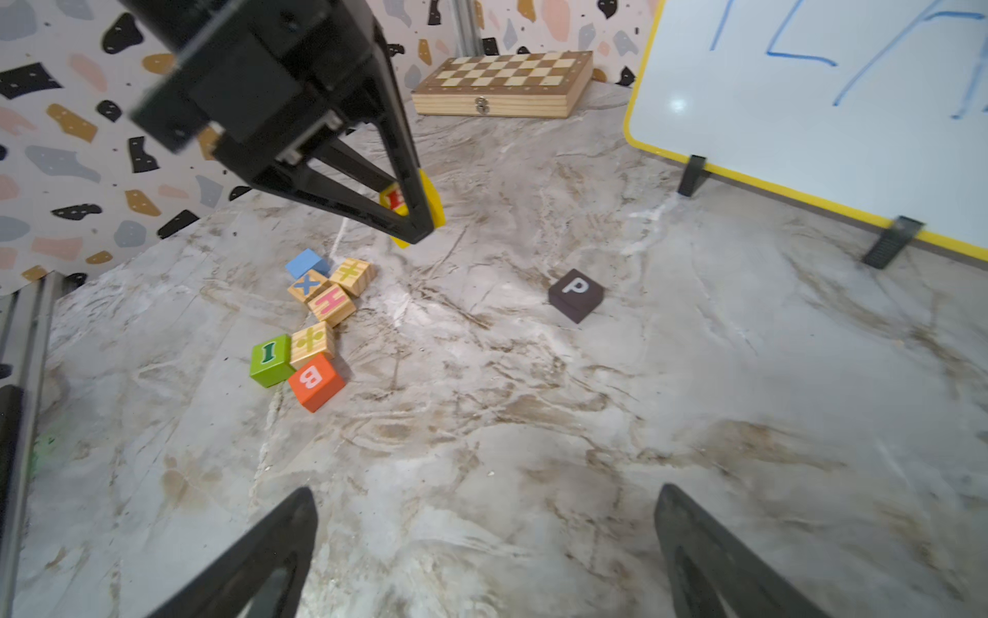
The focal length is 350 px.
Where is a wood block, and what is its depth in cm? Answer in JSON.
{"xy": [331, 305], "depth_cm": 29.7}
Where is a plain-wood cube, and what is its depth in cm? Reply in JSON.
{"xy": [355, 273], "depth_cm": 31.6}
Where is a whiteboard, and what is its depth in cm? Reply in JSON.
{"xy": [828, 99], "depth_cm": 24.0}
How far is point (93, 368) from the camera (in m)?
0.330
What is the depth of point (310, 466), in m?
0.229
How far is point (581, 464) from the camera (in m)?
0.199
